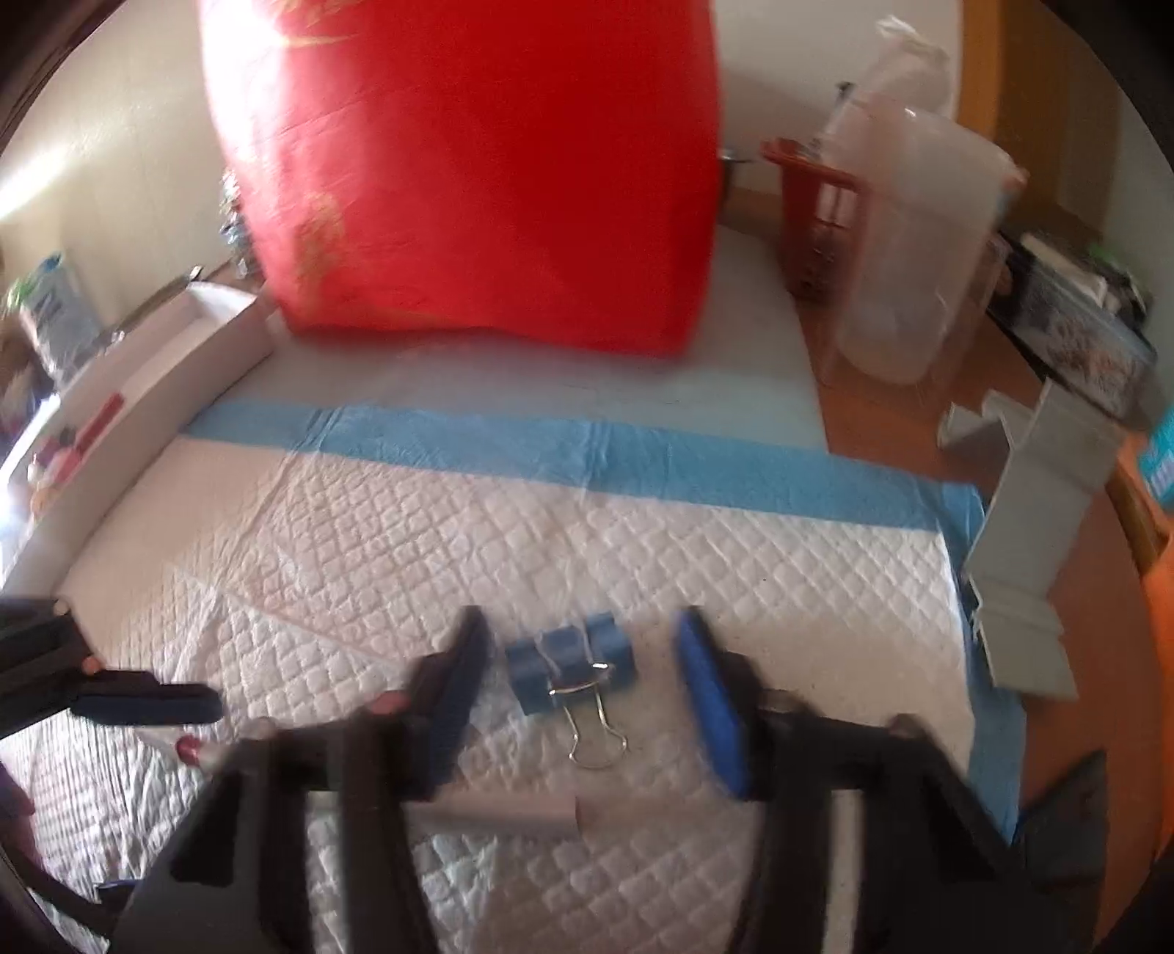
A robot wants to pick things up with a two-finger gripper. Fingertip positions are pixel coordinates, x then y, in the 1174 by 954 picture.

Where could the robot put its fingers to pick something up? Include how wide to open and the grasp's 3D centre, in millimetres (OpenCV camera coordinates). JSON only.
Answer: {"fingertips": [[484, 696], [652, 630]], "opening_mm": 50, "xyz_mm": [-4, 46, 117]}

